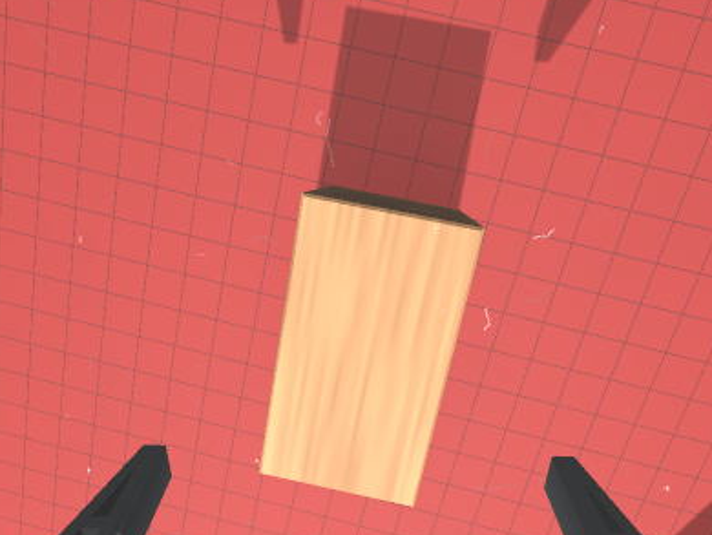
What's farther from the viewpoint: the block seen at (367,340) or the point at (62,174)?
The point at (62,174), I'd say.

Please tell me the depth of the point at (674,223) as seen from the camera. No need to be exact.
21 centimeters, roughly.

